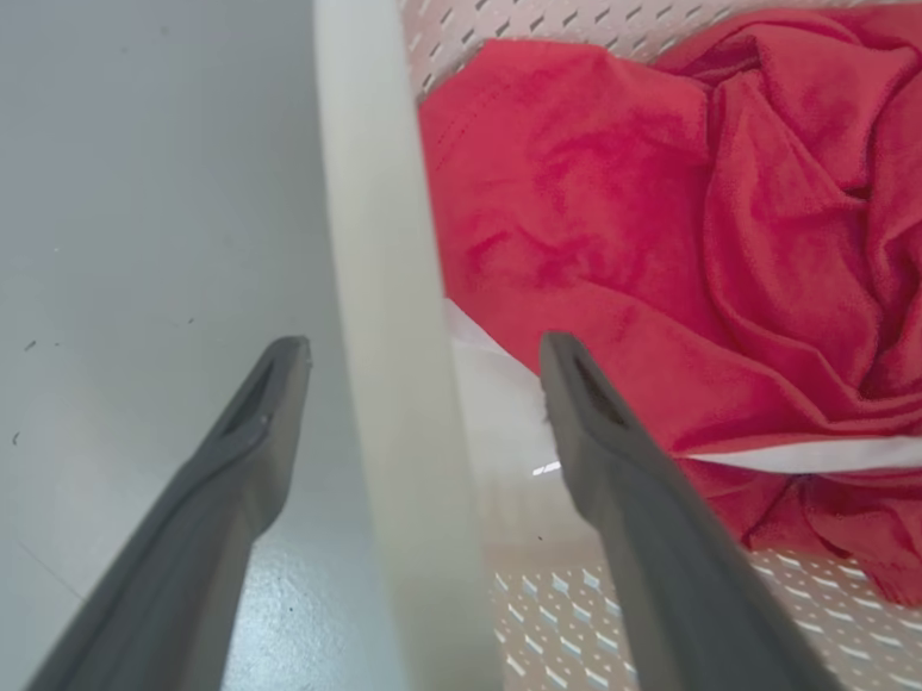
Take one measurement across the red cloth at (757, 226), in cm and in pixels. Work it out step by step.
Physical size ~ 17.5 cm
Endpoints: (743, 17), (780, 547)
Size in the image = sqrt((780 - 743)**2 + (547 - 17)**2) = 531 px
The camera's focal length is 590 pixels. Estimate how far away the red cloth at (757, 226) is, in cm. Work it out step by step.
Distance = focal length * physical size / size in the image = 590 * 17.5 / 531 = 19.4 cm
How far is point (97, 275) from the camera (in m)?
0.234
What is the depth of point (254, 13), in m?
0.244
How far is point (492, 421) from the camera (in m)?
0.210
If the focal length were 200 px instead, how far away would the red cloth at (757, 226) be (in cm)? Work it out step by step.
Distance = focal length * physical size / size in the image = 200 * 17.5 / 531 = 6.6 cm
